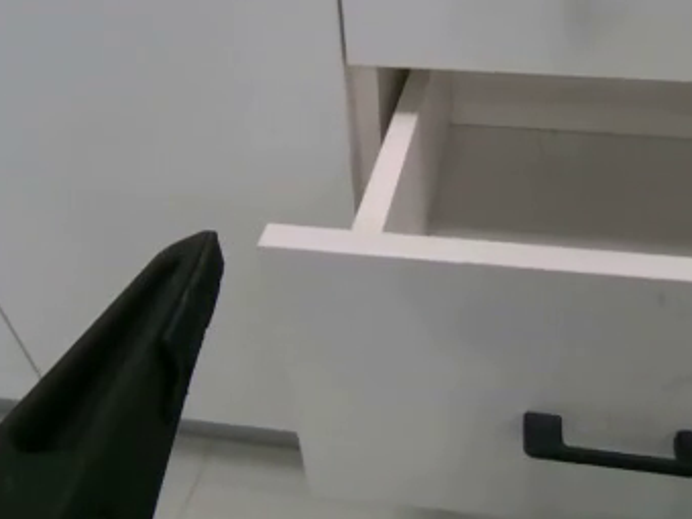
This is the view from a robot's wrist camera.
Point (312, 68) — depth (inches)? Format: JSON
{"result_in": 18.7}
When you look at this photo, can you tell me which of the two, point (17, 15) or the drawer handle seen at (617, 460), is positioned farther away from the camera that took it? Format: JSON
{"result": "point (17, 15)"}
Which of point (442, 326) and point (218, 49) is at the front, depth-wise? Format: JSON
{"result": "point (442, 326)"}
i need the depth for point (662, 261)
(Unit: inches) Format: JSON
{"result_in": 11.5}
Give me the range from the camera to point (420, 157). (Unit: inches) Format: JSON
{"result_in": 20.0}
